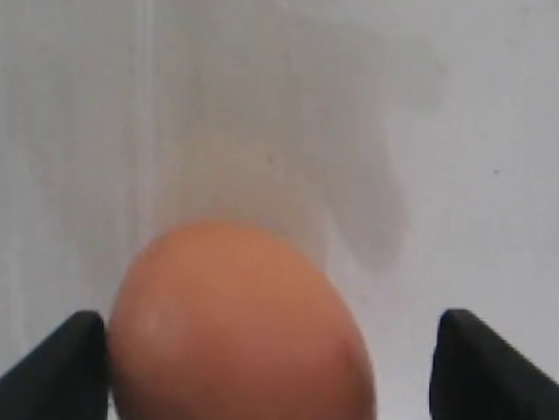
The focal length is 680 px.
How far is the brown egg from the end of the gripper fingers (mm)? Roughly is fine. Something like 18 millimeters.
